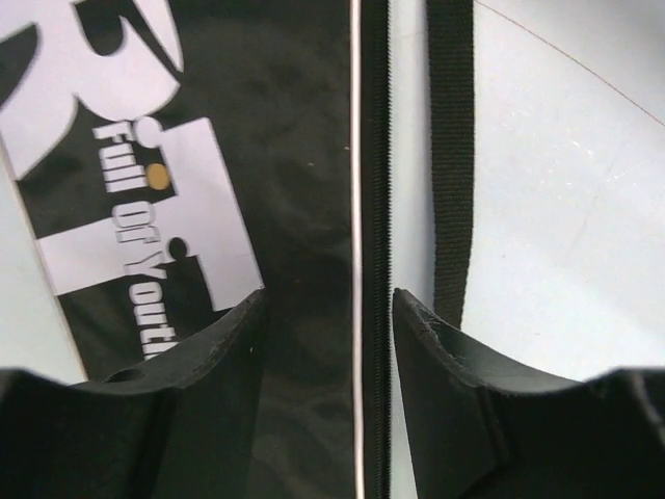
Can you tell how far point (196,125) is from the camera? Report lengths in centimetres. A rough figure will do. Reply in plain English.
Roughly 18 cm from the viewpoint.
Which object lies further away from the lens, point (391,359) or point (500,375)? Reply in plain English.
point (391,359)
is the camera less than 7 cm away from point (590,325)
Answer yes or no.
No
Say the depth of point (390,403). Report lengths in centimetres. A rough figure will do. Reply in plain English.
19 cm from the camera.
